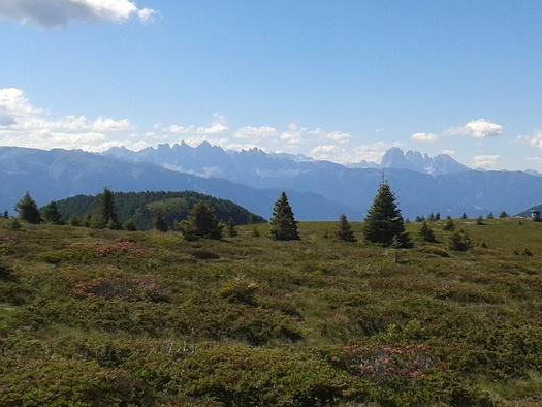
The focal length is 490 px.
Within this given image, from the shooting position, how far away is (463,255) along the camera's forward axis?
149 feet

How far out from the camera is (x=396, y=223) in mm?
55990

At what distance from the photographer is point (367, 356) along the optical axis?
1448cm

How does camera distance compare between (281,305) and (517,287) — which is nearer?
(281,305)

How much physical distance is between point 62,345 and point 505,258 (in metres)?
40.0

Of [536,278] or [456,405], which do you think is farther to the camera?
[536,278]

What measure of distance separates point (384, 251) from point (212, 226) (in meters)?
18.4

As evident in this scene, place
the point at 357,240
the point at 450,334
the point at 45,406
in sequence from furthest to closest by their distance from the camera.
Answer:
1. the point at 357,240
2. the point at 450,334
3. the point at 45,406

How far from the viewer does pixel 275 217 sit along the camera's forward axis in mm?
62904

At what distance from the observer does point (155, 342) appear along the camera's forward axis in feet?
51.4

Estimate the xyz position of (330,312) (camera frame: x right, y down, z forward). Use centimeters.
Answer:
(264, 472, 2077)

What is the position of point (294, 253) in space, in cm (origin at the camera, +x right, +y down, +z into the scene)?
(212, 425, 4061)

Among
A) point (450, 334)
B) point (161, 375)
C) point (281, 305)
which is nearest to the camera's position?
point (161, 375)

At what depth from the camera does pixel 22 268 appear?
27.0 metres

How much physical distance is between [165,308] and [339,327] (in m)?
6.93

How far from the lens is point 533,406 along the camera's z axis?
11584 mm

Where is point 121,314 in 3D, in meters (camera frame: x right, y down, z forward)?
(-5.49, 4.17, 18.82)

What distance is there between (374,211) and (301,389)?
46.0 metres

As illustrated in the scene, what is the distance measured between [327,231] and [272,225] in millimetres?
11609

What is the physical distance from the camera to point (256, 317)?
742 inches

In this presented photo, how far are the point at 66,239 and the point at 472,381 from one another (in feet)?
117

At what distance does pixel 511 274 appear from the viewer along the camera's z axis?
107 feet

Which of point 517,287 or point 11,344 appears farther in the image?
point 517,287
